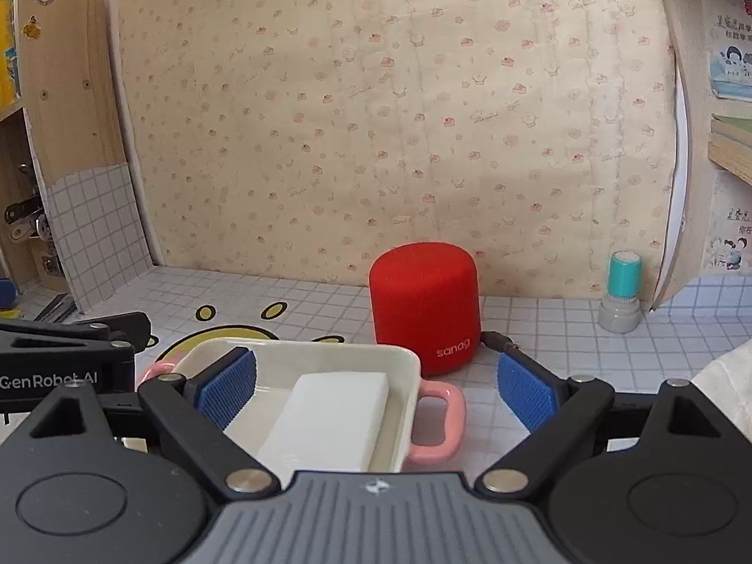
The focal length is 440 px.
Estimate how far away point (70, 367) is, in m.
0.109
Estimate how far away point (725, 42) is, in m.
0.221
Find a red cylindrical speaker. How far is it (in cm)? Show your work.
Location: (422, 286)
Opposite edges: (373, 314), (479, 303)
Span in pixels = √((479 - 373)² + (314 - 303)²) = 107 px
Physical span ≈ 7.3 cm
Depth = focal length · physical span / span in pixels = 440 · 7.3 / 107 = 30.0 cm
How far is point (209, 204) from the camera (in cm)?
46.5
